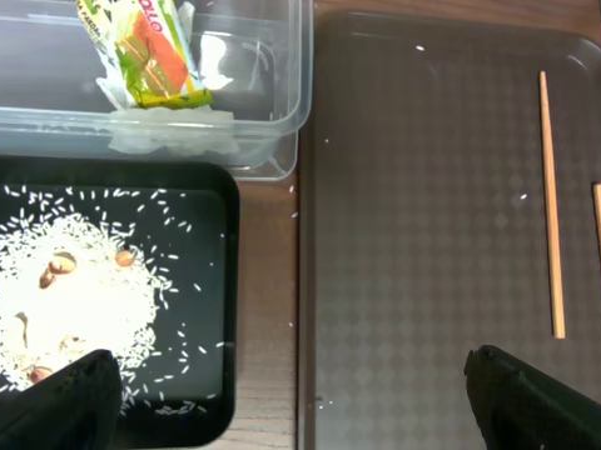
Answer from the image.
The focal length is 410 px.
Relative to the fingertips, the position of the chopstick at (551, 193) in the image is higher.
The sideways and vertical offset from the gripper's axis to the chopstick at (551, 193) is 9.1 inches right and 2.3 inches down.
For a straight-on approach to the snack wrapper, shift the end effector 3.9 inches left and 2.9 inches up.
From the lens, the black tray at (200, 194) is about 12.6 inches away.
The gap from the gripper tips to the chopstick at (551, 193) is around 14.0 inches.
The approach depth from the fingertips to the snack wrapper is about 8.2 inches.
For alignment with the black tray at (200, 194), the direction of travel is left.
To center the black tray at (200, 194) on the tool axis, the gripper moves 2.8 inches left and 1.8 inches down.
